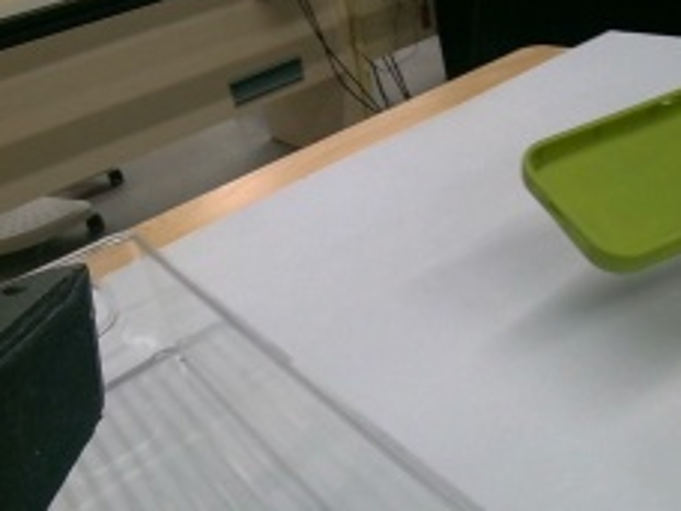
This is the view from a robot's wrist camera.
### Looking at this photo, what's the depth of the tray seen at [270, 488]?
About 0.258 meters.

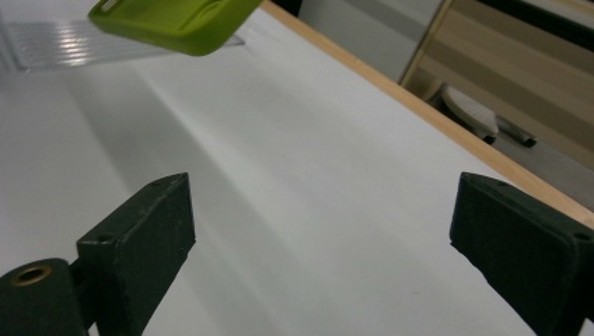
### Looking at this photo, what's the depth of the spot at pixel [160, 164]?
About 0.235 meters.

